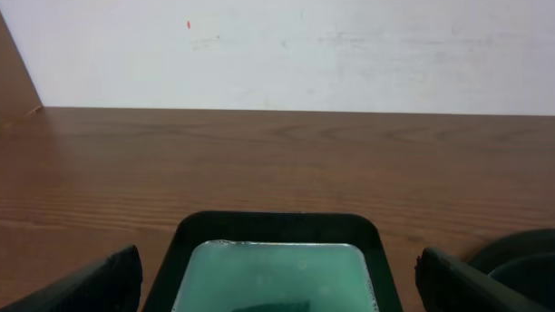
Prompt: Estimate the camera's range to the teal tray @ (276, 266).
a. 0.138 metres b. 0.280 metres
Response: b. 0.280 metres

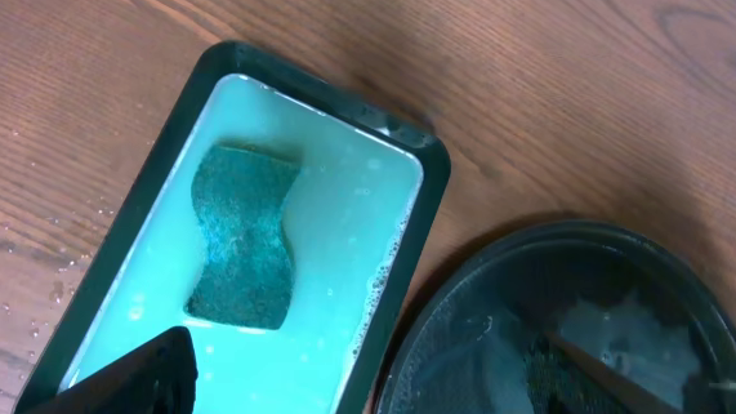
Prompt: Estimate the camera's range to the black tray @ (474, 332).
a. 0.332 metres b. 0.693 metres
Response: a. 0.332 metres

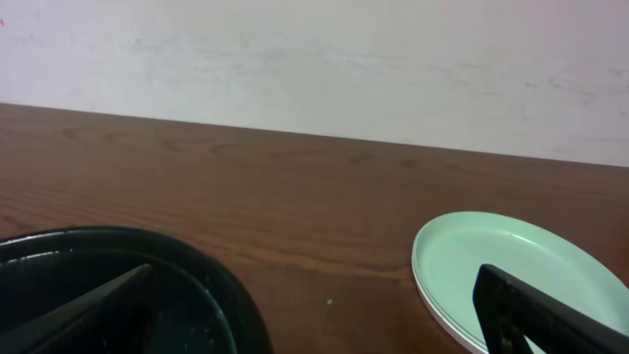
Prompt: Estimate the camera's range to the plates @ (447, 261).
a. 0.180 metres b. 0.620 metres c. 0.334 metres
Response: c. 0.334 metres

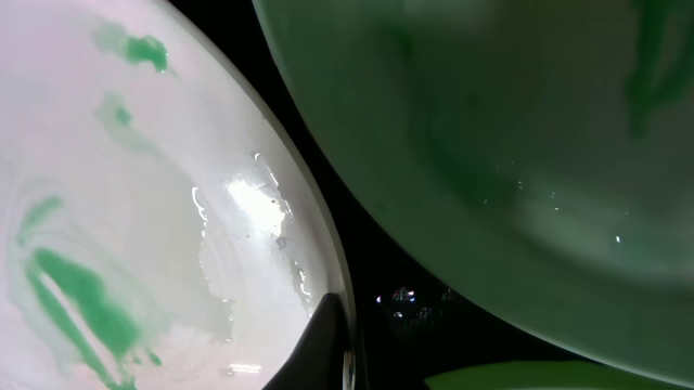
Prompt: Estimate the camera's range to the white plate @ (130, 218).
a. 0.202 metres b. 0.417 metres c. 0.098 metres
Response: c. 0.098 metres

